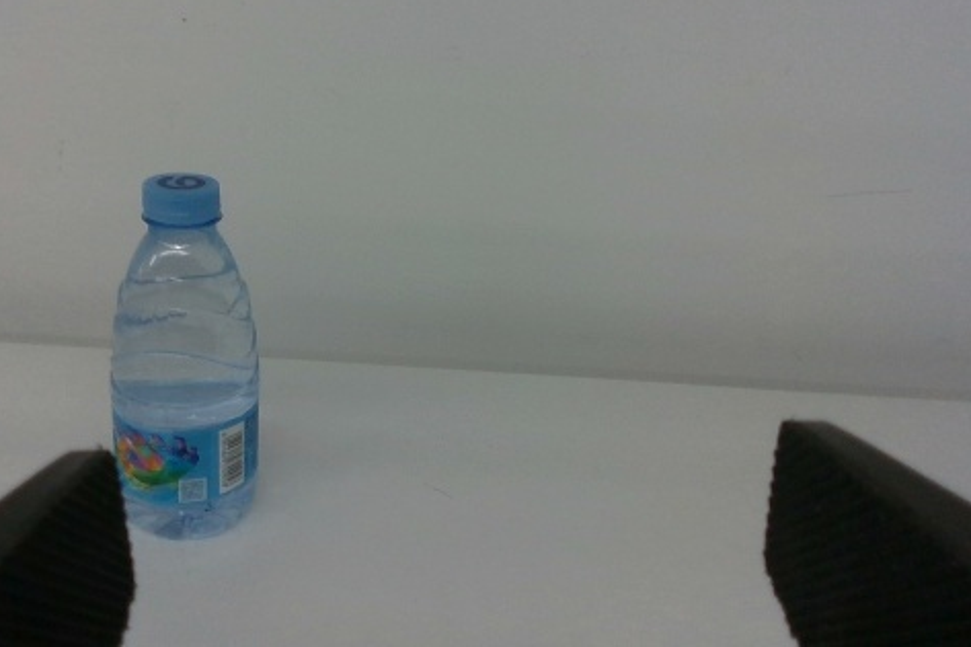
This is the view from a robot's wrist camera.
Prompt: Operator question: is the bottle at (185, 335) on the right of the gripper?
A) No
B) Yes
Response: A) No

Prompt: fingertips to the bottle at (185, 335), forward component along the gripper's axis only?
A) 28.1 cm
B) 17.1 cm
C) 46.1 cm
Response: A) 28.1 cm

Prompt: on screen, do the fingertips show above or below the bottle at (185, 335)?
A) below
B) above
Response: A) below

